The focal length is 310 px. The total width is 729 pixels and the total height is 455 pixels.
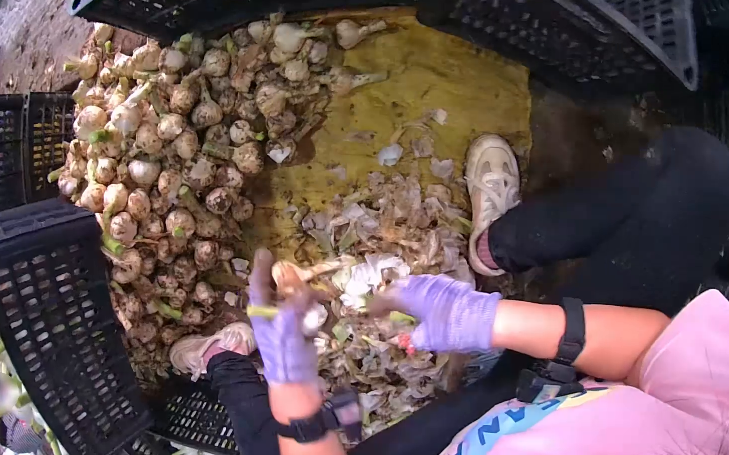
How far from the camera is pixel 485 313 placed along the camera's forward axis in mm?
252

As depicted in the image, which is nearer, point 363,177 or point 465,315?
point 465,315

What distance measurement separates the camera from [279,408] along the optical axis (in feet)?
0.952

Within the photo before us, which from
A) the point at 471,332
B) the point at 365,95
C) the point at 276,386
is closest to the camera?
the point at 471,332

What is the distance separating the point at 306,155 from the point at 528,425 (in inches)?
20.01

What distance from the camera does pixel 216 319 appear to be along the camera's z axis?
65.1cm

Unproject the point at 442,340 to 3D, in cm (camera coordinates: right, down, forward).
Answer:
(7.1, 10.5, 26.4)

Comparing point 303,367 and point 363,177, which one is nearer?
point 303,367

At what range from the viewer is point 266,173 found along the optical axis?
550 mm

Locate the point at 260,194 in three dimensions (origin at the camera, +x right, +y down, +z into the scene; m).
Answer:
(-0.200, -0.063, 0.564)

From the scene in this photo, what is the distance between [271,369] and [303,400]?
4.9 centimetres

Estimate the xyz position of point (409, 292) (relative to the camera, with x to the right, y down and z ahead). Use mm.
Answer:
(45, 65, 300)

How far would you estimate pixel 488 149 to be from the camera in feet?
1.566

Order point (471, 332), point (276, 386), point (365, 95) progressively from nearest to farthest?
1. point (471, 332)
2. point (276, 386)
3. point (365, 95)

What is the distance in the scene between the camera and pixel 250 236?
23.36 inches

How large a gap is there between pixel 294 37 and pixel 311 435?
20.67 inches

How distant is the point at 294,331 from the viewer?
0.303m

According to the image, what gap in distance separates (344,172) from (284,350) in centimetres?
32.8

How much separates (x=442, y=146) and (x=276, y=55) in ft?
1.044

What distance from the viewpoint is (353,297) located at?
1.616 feet

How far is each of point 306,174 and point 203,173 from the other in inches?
7.24

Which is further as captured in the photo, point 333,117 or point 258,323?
point 333,117

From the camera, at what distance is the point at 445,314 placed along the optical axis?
10.55 inches
